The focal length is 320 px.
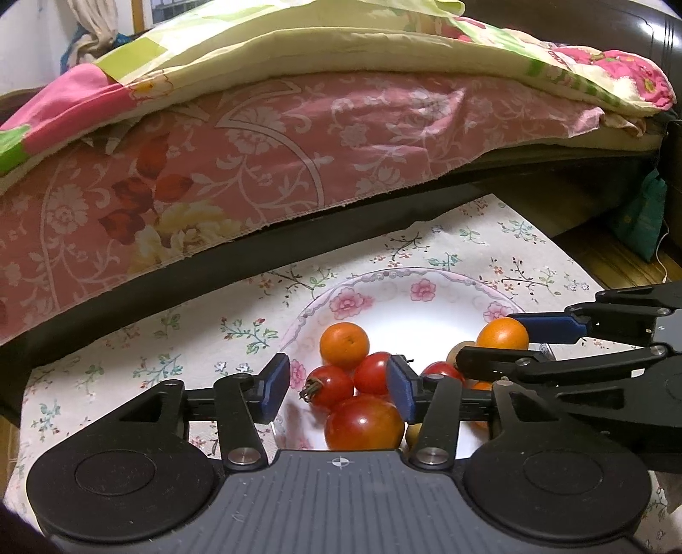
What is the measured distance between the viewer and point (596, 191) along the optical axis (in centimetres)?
50.9

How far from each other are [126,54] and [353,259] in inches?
10.74

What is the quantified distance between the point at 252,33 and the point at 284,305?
22.9 cm

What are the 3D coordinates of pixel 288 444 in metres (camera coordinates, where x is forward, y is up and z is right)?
(0.150, -0.081, -0.027)

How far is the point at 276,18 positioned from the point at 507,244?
307 mm

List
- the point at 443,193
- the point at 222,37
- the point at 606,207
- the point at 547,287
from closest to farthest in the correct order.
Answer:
the point at 222,37
the point at 547,287
the point at 443,193
the point at 606,207

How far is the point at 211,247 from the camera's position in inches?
9.27

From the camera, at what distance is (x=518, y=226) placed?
31.3 cm

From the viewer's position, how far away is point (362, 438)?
0.14m

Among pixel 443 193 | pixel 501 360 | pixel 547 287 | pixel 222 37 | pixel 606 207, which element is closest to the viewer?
pixel 501 360

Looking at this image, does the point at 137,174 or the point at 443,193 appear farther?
the point at 443,193

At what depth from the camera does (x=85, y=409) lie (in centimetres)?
18.1

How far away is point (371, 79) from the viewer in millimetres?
236

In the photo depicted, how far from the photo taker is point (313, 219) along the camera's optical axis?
0.854 ft

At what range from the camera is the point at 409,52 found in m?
0.23

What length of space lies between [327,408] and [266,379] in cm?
6.6

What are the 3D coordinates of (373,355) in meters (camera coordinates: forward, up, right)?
(0.188, -0.041, 0.020)

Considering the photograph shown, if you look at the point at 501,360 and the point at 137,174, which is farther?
the point at 137,174

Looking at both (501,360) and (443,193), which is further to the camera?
(443,193)

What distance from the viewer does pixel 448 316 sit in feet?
0.74

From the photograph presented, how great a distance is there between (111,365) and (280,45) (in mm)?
289

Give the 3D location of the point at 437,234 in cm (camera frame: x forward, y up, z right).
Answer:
(29.5, 5.1, 9.3)

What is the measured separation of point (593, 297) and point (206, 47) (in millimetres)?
399
